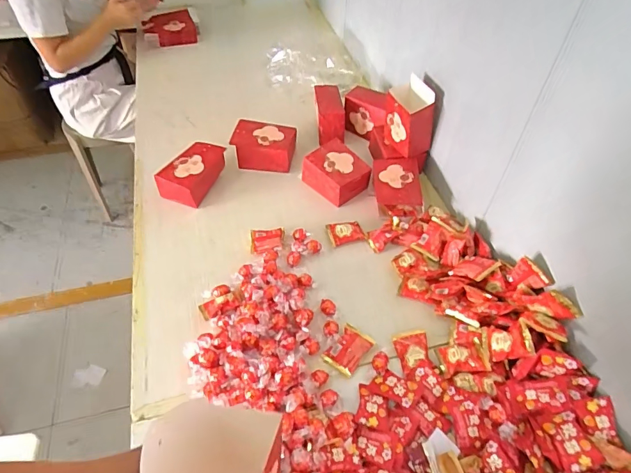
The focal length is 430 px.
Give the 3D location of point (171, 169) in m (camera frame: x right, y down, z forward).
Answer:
(-0.339, -0.158, 1.008)

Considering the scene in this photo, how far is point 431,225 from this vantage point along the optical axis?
911 millimetres

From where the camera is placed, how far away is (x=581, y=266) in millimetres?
778

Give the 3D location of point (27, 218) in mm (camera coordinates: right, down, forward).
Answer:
(-1499, -95, 2238)

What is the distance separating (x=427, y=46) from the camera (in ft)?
4.013

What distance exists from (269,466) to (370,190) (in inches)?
29.44

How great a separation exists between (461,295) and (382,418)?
0.283 meters

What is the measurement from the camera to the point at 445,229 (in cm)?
90.1

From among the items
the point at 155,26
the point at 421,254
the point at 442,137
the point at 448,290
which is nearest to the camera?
the point at 448,290

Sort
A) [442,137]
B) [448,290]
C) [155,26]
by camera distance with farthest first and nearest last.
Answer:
[155,26], [442,137], [448,290]

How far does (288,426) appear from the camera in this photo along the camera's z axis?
621mm

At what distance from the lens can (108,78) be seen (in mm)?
1632

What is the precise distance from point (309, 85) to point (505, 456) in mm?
1168

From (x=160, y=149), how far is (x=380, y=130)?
73.7cm

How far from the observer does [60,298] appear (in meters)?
1.824

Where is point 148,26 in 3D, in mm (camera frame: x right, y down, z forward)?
(-623, -786, 1605)

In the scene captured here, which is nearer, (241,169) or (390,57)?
(241,169)

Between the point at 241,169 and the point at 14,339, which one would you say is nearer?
the point at 241,169

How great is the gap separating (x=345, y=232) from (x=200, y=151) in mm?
402

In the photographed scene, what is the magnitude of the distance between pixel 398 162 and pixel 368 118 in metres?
0.180

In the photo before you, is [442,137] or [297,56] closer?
[442,137]

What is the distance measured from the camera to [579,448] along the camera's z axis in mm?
605

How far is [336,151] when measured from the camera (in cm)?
103.5
